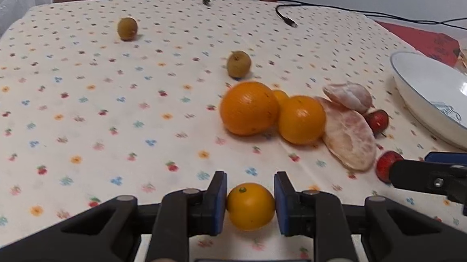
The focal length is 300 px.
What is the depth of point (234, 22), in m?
0.454
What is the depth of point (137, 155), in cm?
19.4
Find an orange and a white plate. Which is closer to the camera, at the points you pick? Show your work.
Orange: pixel (249, 108), depth ≈ 21.5 cm
White plate: pixel (452, 104), depth ≈ 36.0 cm
Compare the depths: 21.5 < 36.0
Closer: orange
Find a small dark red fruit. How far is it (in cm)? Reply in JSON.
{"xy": [377, 119], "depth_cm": 25.6}
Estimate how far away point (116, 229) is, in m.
0.074
